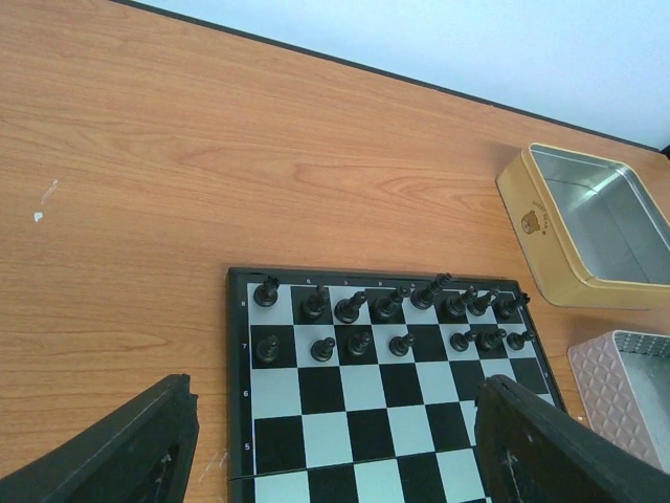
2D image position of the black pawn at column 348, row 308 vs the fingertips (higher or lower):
higher
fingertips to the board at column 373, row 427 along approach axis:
13 centimetres
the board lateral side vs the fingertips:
right
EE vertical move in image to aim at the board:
down
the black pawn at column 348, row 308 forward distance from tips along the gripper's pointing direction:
19 centimetres
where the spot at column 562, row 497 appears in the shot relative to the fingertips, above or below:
below
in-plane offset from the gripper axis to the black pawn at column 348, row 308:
right by 1 centimetre; down by 10 centimetres
